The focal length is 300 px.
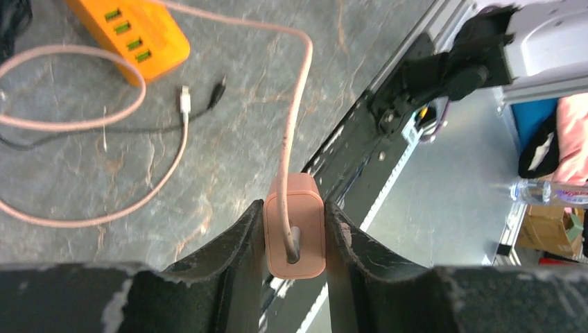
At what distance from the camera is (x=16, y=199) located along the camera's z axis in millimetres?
200

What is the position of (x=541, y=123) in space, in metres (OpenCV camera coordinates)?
(0.561, -0.101, 0.684)

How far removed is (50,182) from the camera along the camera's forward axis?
211 millimetres

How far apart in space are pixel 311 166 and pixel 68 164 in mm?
227

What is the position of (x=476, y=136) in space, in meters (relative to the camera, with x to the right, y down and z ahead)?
(0.362, -0.063, 0.606)

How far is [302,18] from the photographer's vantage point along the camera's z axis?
0.34 meters

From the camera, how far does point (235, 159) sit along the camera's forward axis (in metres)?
0.29

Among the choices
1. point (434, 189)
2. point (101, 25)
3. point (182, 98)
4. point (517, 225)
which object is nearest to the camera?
point (101, 25)

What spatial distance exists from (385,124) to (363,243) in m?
0.35

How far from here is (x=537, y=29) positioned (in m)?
0.30

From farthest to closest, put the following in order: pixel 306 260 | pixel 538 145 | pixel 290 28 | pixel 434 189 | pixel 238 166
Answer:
pixel 538 145 > pixel 434 189 > pixel 290 28 > pixel 238 166 > pixel 306 260

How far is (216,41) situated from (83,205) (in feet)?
0.59

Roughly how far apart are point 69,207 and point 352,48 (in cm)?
34.9

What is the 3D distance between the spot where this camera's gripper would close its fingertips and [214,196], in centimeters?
15.4

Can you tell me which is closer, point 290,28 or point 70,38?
point 70,38

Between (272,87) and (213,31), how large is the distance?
7.8 centimetres

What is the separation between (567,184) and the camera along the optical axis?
0.66 metres

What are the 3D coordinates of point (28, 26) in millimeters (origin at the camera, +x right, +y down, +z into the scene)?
(-185, -97, 203)

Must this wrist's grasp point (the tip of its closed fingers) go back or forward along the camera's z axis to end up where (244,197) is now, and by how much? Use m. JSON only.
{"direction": "forward", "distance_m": 0.151}

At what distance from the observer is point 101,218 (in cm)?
22.8

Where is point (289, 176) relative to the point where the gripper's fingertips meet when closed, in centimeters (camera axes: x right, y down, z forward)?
(-0.3, -1.4, 0.2)

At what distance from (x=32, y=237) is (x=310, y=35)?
0.32 m

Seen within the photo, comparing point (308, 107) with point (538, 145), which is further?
point (538, 145)

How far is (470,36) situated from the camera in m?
0.35

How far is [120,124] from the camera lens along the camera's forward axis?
0.24m

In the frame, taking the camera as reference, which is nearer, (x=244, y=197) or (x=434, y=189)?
(x=244, y=197)

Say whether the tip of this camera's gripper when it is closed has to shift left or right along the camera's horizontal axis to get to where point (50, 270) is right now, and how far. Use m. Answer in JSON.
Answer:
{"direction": "left", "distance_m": 0.027}
